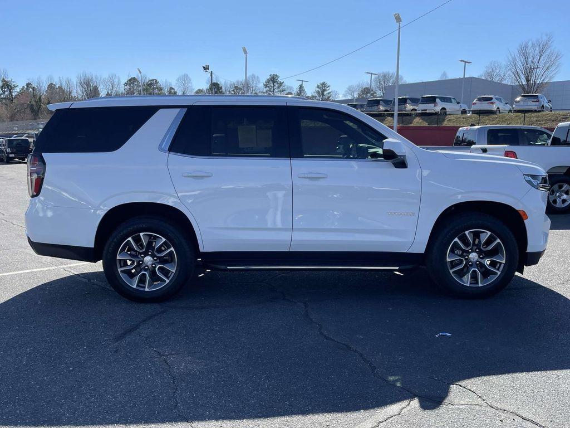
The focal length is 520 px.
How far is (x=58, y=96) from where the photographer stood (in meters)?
79.6

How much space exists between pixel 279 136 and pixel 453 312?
2.43 m

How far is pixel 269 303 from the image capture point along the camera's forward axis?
5266 mm

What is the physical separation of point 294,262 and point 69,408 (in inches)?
99.7

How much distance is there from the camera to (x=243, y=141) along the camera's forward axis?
5.20m

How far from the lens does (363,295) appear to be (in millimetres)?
5547

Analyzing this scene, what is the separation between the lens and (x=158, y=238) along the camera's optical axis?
5.13 meters

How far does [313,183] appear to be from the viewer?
16.5 feet

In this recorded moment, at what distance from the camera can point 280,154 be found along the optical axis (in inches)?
202

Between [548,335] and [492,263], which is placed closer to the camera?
[548,335]

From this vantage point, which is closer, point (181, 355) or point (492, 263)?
point (181, 355)

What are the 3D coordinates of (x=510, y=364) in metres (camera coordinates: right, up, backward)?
(1.69, -1.13, -3.88)

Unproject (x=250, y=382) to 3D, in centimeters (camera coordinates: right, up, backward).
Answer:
(-24, -116, -359)

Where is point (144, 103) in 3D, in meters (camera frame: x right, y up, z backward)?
(-1.43, 1.12, -5.25)

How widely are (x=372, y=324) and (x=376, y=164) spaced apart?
1.55 metres

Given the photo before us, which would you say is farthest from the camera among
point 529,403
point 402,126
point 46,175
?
point 402,126

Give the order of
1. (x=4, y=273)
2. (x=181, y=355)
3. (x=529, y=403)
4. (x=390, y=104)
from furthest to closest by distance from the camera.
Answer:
(x=390, y=104) > (x=4, y=273) > (x=181, y=355) > (x=529, y=403)

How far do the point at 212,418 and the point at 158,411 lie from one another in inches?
13.9

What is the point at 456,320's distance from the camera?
4.79m

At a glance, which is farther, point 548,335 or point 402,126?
point 402,126

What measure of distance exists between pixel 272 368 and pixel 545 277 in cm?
410

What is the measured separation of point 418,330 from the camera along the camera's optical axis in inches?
179

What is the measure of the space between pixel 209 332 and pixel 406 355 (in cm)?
166
